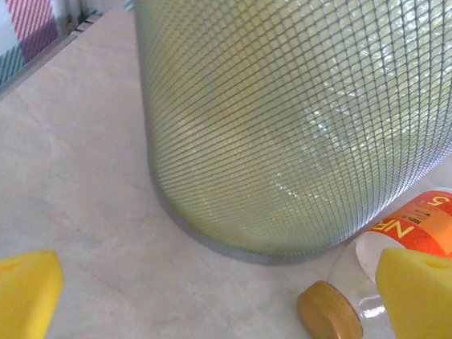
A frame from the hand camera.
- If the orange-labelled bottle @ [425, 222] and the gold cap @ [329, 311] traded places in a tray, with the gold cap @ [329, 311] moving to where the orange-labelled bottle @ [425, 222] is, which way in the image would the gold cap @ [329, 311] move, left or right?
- Right
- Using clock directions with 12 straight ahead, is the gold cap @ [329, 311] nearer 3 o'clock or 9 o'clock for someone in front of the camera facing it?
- 9 o'clock
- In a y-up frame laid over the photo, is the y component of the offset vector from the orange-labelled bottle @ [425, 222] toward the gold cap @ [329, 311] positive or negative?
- Negative
